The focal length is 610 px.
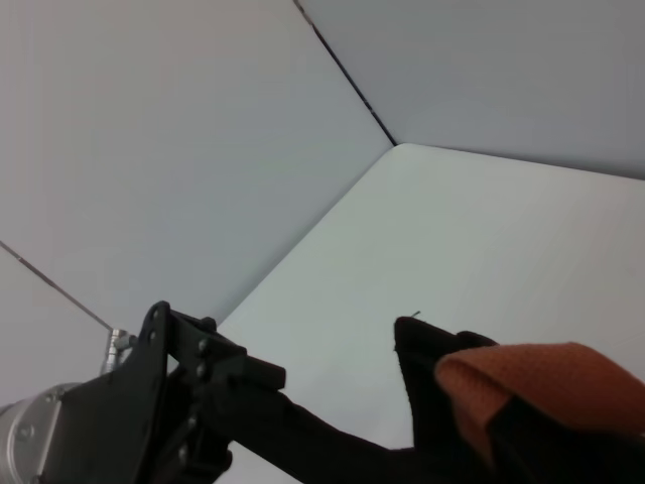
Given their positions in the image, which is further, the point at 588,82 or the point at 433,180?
the point at 433,180

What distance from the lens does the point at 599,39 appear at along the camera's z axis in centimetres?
40.9

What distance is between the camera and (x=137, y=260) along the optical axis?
0.681m

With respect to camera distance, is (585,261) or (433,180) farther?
(433,180)

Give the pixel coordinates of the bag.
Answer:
(433, 402)

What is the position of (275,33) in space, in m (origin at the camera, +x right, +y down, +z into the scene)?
(-0.060, -0.232, 0.680)

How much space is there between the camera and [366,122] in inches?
30.03

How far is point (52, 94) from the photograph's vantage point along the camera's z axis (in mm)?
597

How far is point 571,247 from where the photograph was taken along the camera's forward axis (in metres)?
0.475

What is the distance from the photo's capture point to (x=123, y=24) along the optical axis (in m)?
0.608

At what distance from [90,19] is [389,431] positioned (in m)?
0.470

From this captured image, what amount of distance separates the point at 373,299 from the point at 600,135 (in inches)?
9.48

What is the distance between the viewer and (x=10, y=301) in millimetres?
634

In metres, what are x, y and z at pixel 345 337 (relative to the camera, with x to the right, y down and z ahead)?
(0.015, 0.088, 0.569)

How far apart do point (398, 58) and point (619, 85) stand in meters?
0.247

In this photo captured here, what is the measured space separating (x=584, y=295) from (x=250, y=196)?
1.328 ft

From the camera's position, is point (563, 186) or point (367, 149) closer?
point (563, 186)

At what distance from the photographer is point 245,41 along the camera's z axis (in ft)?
2.190
